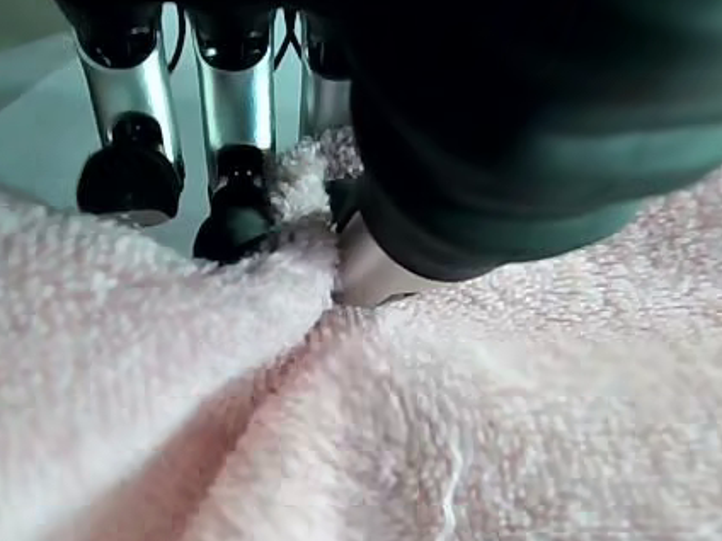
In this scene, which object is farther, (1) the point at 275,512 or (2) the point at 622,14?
(1) the point at 275,512

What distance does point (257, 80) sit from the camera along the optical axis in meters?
0.141

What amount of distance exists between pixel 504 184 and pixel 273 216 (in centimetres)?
6.8

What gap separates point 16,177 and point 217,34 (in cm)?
10.6

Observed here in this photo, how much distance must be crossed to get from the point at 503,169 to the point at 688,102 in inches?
0.75

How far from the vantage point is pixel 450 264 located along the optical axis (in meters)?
0.092

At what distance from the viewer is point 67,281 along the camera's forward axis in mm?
99

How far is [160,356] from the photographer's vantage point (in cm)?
10.1

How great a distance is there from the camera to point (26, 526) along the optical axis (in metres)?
0.091

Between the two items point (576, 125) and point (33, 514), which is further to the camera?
point (33, 514)

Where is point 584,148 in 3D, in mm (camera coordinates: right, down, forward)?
(25, -14, 64)

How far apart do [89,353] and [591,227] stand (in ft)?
0.291

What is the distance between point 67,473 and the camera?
0.095 meters

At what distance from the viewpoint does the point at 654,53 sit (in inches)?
2.08

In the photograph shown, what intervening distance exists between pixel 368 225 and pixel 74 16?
7.5 cm

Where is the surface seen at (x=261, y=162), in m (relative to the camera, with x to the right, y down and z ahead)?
(-0.028, -0.030, 0.149)

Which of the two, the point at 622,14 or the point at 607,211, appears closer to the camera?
the point at 622,14

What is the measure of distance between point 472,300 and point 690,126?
5.4 centimetres

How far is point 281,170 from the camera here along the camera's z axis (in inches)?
5.17

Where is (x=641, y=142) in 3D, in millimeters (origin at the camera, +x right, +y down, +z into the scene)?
(31, -14, 64)

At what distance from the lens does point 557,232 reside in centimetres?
8.0
